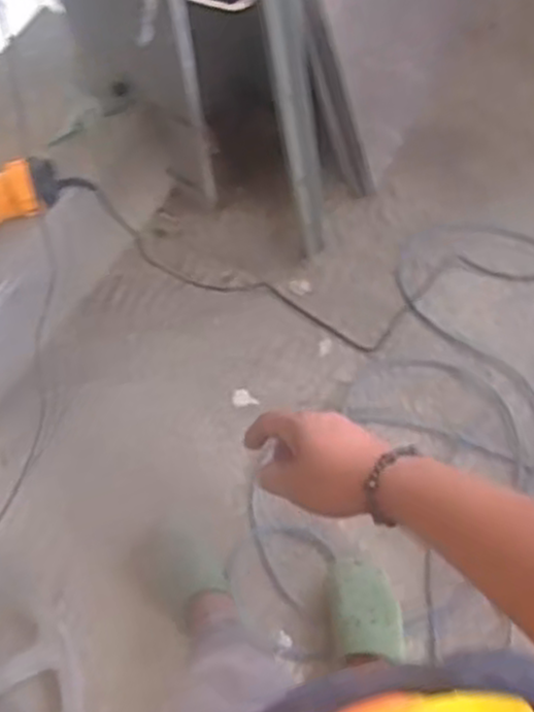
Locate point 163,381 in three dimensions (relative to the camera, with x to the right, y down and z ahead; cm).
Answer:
(-19.7, 4.7, 151.6)

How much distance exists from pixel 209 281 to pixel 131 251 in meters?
0.16

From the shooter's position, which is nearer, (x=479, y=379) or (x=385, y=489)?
(x=385, y=489)

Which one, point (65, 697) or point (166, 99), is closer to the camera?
point (166, 99)

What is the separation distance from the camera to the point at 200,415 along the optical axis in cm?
150.5

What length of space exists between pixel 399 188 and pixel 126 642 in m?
1.00

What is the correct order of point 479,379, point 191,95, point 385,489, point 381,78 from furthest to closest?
point 479,379, point 381,78, point 191,95, point 385,489

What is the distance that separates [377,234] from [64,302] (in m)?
0.63

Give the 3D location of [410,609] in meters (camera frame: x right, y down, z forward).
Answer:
(0.255, 0.448, 1.459)

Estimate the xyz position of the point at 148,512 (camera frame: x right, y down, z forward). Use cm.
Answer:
(-21.7, 28.5, 148.2)

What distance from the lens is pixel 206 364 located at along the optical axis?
5.031ft

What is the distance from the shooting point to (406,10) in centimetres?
132.9

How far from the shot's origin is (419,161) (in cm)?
159.5

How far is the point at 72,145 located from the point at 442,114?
78.0 cm

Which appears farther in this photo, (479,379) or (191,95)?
(479,379)

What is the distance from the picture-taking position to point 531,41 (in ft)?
5.57

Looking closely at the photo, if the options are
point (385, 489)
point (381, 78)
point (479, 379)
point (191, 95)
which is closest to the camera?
point (385, 489)

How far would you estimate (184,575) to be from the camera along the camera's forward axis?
1.46 m

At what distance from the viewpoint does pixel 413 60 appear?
1449mm

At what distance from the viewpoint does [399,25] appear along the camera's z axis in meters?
1.34

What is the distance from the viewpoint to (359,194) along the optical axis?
5.085ft

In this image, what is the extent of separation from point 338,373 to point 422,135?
508mm

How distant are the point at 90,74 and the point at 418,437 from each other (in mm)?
863
